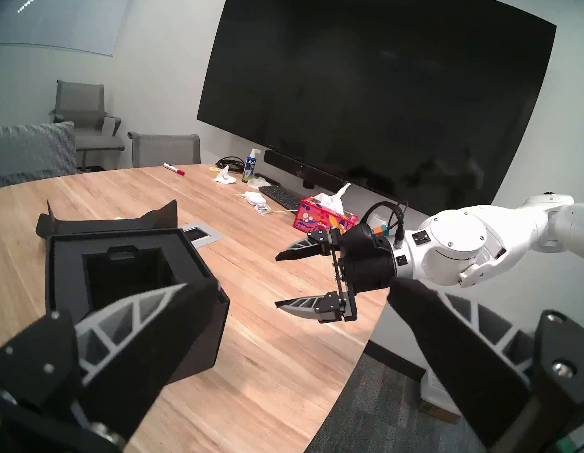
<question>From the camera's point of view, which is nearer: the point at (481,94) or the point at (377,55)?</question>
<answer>point at (481,94)</answer>
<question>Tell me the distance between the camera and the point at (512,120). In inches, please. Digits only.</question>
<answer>32.8</answer>
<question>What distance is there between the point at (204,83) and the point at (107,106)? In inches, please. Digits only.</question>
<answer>53.9</answer>
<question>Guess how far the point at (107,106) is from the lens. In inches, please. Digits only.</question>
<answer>88.8</answer>
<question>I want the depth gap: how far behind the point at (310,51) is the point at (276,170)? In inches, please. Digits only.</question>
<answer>16.0</answer>
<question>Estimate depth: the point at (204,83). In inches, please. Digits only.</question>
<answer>64.4</answer>
